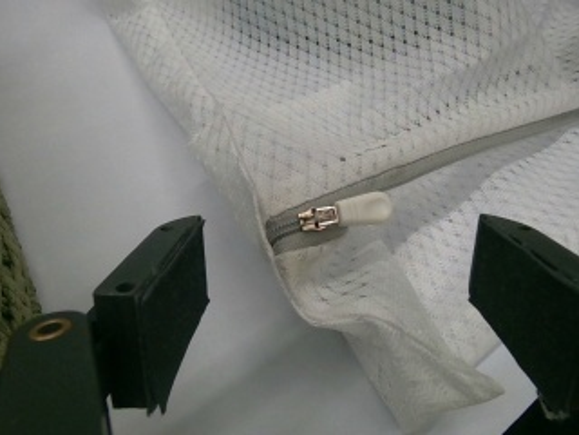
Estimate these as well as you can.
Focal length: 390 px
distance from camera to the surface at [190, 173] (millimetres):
184
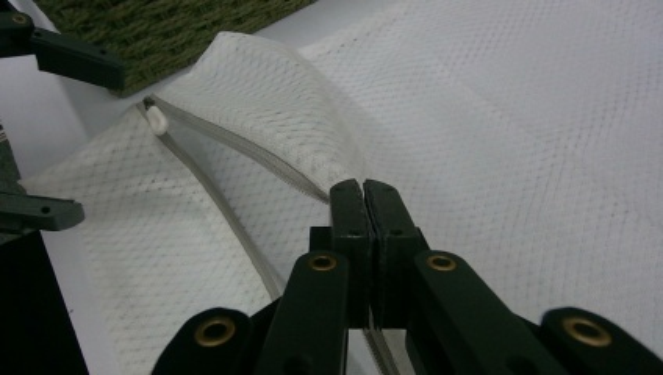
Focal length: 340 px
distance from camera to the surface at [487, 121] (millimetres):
234
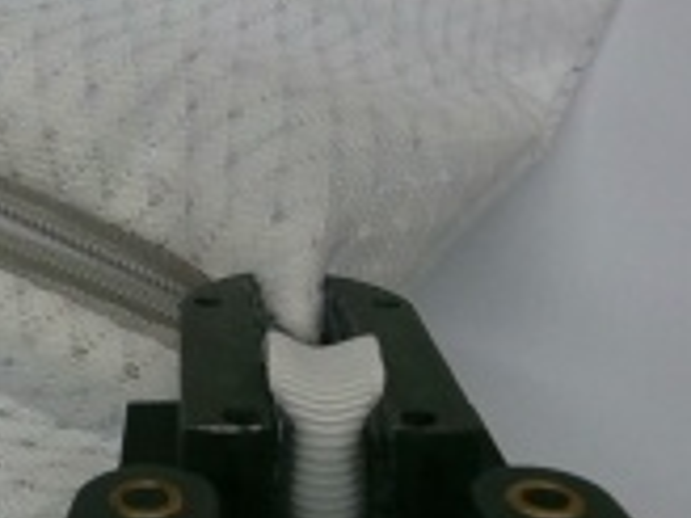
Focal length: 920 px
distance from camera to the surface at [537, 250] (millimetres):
183
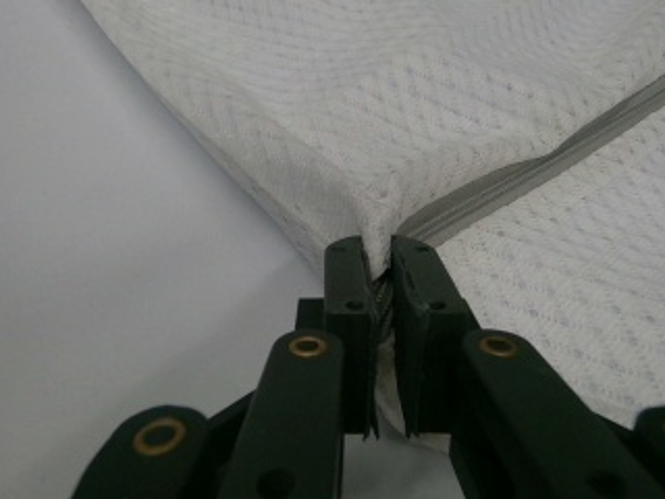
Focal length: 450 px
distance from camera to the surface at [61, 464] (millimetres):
96
